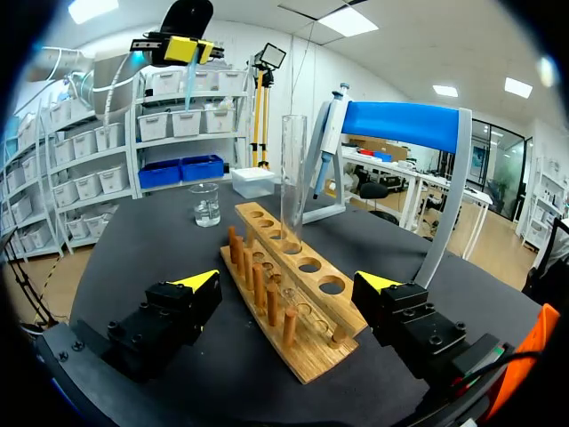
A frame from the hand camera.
Give the depth of the point at [155, 87] relative to the camera. Report lengths in centimetres. Format: JSON
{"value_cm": 108.4}

Let me know the depth of the point at [285, 188]. Report lengths in centimetres. Format: JSON
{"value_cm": 15.7}

At what distance from the camera does the point at [175, 140] appear, in centimetres? Format: JSON
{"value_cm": 136.9}

Estimate depth: the point at [360, 184]. Report lengths in centimetres. Format: JSON
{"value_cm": 317.7}

